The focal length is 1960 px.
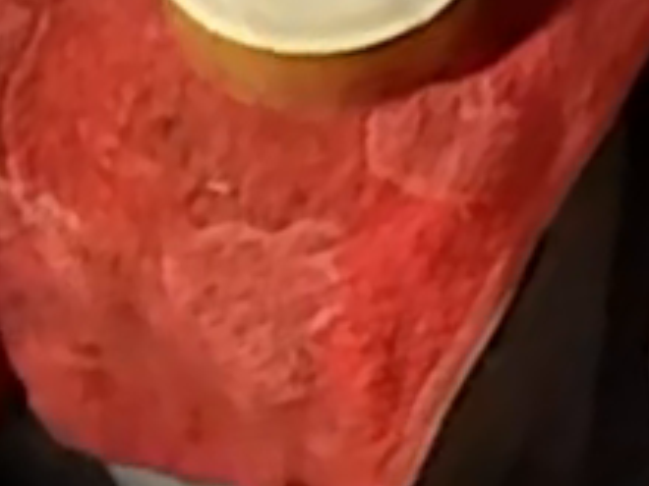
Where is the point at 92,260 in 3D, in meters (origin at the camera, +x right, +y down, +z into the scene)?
(-0.067, 0.005, 0.568)

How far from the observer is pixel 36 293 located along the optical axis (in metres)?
0.617

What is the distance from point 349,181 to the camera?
0.572 meters

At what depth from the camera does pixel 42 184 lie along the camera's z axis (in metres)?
0.576

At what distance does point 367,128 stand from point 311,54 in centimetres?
2.9

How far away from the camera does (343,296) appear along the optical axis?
0.551 meters

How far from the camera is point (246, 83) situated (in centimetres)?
57.8

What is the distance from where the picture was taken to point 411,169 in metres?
0.579

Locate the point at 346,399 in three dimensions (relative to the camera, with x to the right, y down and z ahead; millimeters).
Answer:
(6, 44, 561)

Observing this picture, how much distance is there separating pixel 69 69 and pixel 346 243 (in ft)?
0.361

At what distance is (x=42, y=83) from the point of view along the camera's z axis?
60.1cm

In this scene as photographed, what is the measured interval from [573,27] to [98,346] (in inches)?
7.01

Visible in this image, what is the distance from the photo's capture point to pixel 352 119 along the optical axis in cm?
57.7

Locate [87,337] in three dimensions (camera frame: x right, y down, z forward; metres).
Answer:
(-0.075, 0.030, 0.615)

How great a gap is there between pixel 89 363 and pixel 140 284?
0.062m

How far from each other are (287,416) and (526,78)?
0.406 feet

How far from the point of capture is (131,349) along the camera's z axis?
614mm
